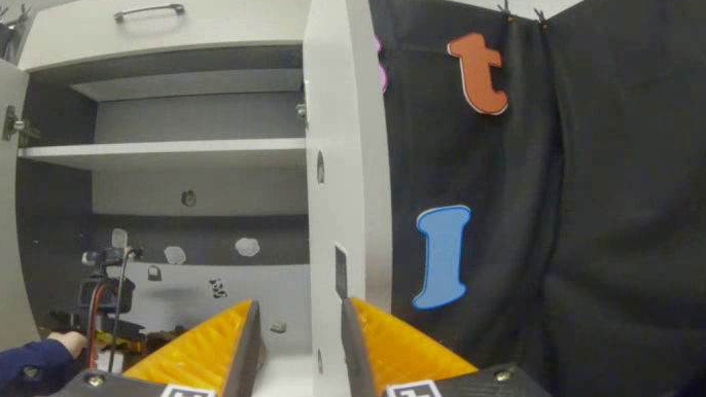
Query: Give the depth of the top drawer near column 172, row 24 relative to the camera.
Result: Its depth is about 35.5cm.
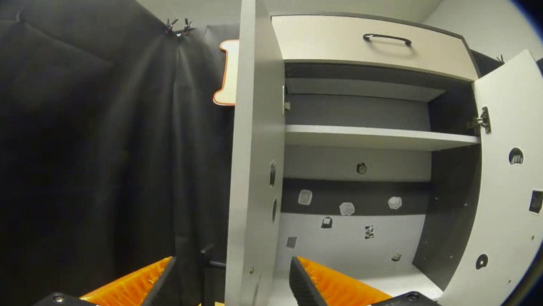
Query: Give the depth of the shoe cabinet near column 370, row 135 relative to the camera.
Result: Its depth is about 39.4cm.
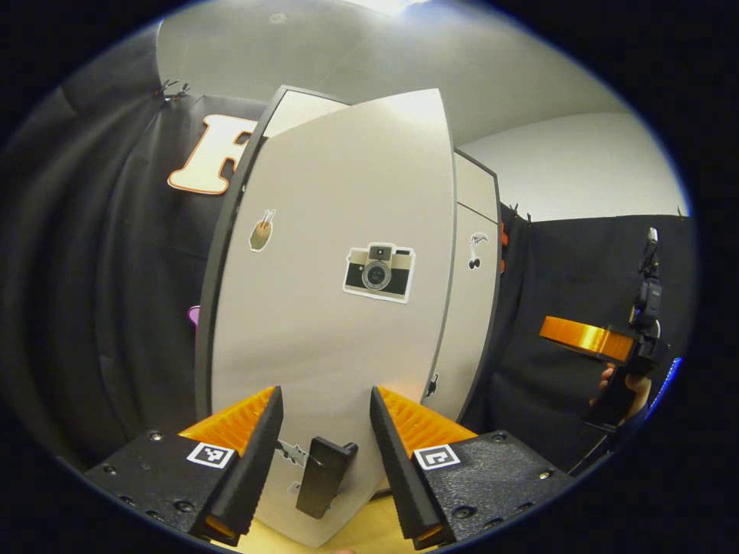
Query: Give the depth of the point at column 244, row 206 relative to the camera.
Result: Its depth is about 24.7cm.
